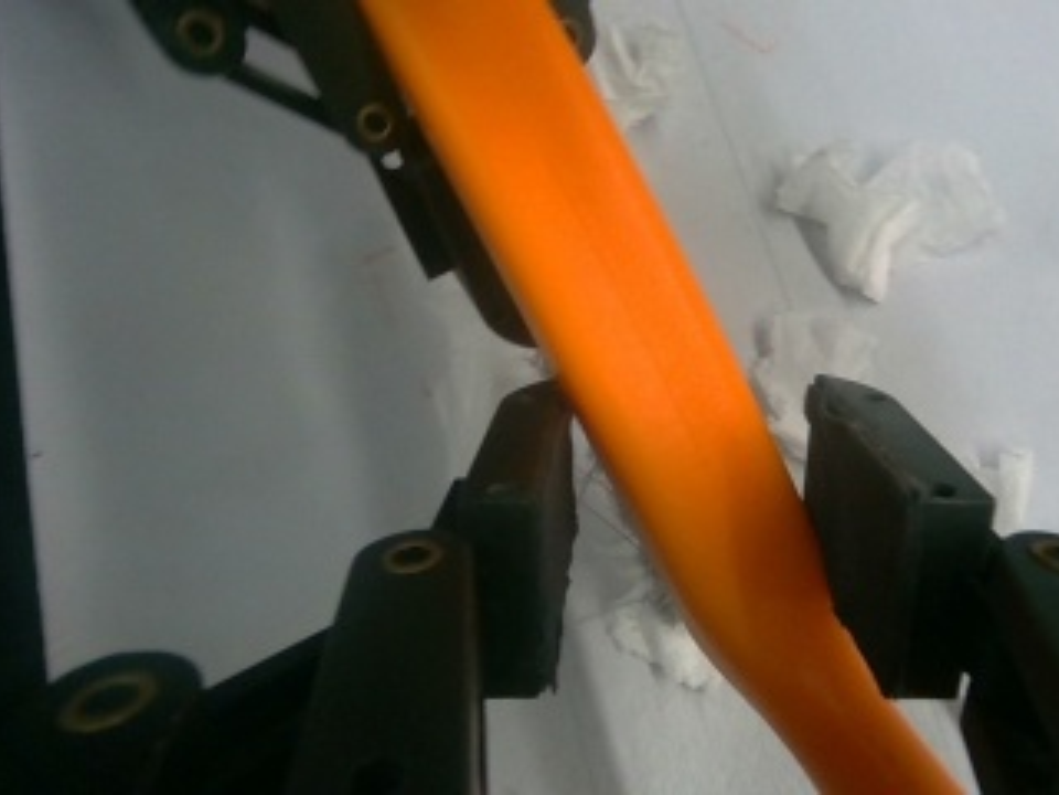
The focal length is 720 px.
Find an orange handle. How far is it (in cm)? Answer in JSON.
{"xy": [491, 74], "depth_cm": 9.3}
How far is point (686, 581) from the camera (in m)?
0.090
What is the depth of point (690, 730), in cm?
17.7
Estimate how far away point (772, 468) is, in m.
0.089
